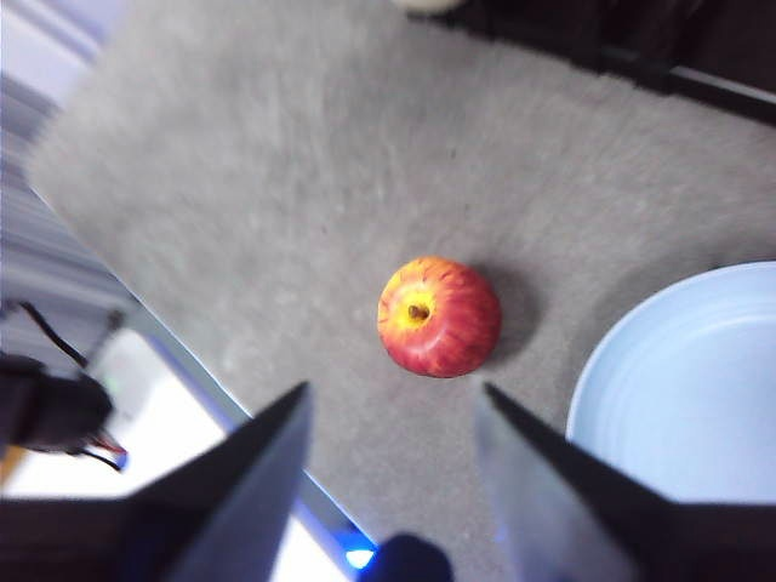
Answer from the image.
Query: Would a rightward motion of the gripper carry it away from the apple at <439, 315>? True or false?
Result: False.
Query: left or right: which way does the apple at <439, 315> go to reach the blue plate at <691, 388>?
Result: Right.
